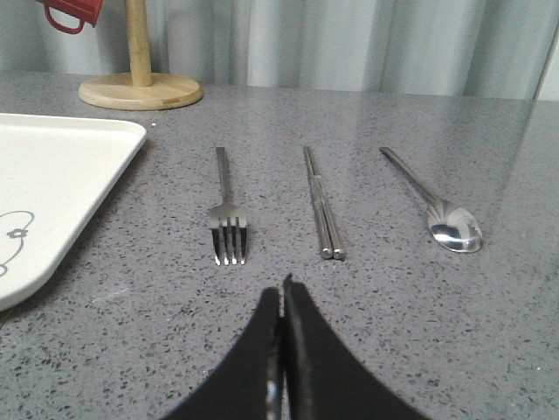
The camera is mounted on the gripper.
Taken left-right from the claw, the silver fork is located 3.7 centimetres left.
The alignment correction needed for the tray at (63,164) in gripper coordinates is 18.0 centimetres left and 2.7 centimetres down.
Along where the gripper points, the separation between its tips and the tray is 24.5 centimetres.
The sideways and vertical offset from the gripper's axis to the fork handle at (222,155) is 5.5 centimetres left and 2.9 centimetres down.
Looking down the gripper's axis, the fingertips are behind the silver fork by 16.7 centimetres.
